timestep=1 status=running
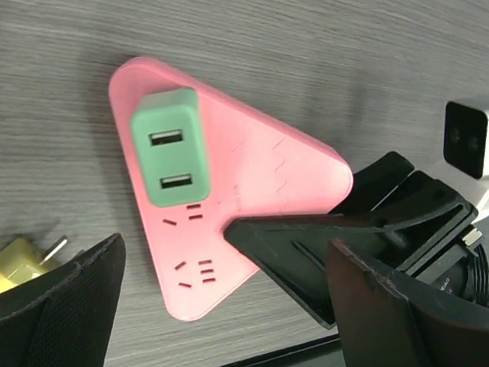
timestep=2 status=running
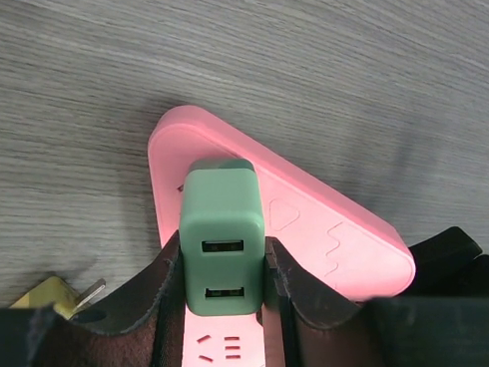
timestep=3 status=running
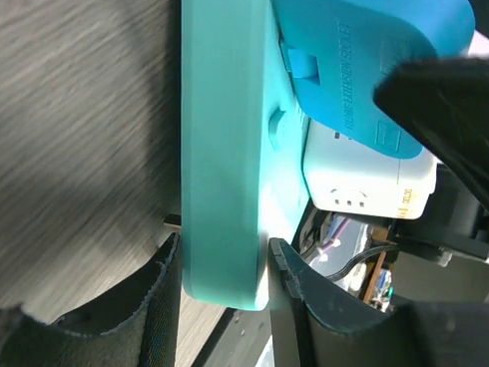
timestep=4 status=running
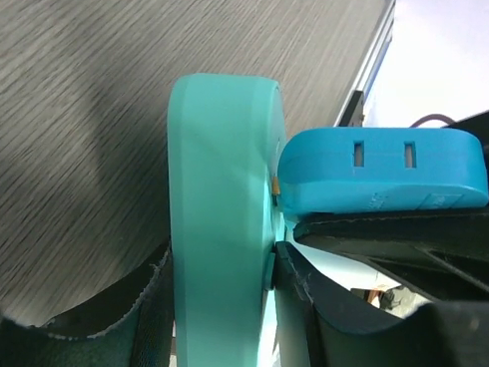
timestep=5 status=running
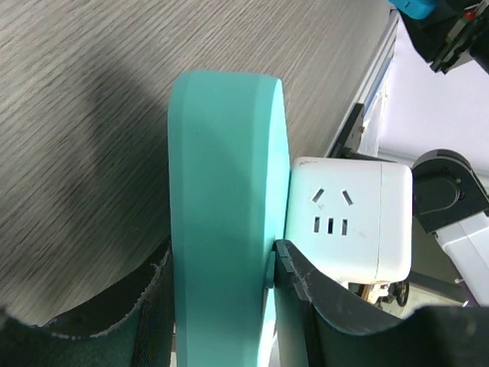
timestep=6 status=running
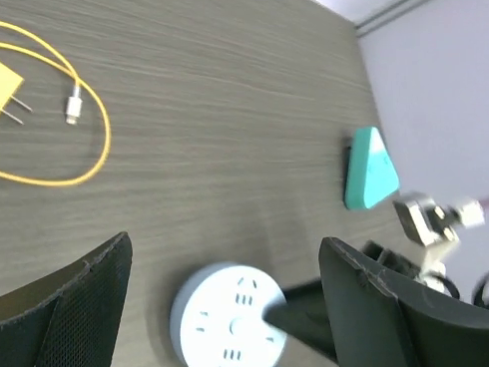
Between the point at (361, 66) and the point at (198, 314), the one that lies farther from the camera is the point at (361, 66).
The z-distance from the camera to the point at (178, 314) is 30.6 cm.
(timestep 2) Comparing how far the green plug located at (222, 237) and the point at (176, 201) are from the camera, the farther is the point at (176, 201).
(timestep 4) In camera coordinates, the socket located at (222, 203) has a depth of 11.5 cm.
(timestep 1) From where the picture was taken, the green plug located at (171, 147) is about 14.5 cm away.
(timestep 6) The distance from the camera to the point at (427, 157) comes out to 76.4 cm.
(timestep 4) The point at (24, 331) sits 3.6 cm from the camera.
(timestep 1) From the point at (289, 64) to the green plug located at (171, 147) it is 14.5 cm.
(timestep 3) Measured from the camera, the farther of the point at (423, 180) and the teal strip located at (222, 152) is the point at (423, 180).
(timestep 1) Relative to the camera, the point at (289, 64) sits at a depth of 26.2 cm.
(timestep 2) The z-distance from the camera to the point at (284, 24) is 19.9 cm.
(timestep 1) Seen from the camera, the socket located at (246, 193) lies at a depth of 20.3 cm.
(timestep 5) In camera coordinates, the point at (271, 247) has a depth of 13.4 cm.
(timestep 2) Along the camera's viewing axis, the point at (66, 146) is 16.6 cm out.
